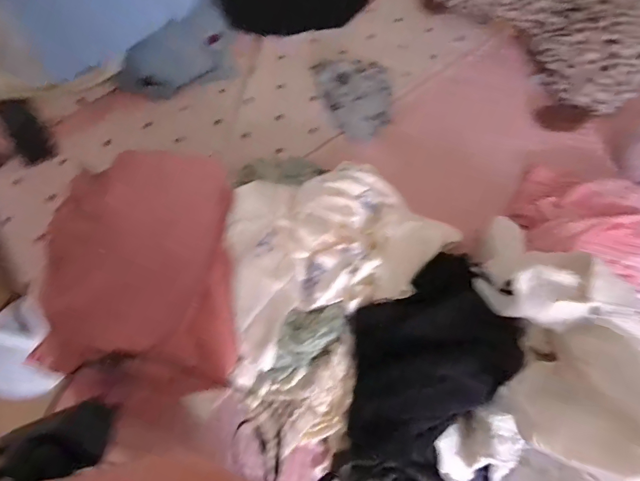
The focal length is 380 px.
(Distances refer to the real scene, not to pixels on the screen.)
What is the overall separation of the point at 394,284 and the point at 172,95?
73.3 centimetres

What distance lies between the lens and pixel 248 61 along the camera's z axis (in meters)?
1.017

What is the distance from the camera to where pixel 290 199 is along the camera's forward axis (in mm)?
745

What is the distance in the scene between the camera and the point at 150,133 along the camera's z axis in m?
0.932

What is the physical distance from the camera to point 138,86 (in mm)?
952

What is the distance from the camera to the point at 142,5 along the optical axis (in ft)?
3.352

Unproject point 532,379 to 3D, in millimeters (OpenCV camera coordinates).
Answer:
(336, 219, 600)

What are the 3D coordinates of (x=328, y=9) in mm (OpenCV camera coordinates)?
(24, -660, 1086)

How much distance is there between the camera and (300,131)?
0.937 meters

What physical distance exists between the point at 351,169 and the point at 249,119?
29.4 cm

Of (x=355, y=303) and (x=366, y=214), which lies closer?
(x=355, y=303)

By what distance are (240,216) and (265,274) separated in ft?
0.370

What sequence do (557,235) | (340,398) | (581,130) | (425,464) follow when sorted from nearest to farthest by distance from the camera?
(425,464) < (340,398) < (557,235) < (581,130)

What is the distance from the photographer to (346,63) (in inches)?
39.04

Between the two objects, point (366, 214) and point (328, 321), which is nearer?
point (328, 321)

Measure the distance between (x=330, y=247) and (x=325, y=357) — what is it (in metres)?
0.200

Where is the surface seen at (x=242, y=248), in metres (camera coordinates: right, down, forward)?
(-0.137, 0.014, 0.671)

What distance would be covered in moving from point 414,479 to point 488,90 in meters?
0.928

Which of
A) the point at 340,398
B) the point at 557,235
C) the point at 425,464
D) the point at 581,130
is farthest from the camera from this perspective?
the point at 581,130

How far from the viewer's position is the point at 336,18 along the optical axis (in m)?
1.085

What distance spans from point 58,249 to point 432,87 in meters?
0.915

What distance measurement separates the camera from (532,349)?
0.626 metres

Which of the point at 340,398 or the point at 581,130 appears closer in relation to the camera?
the point at 340,398
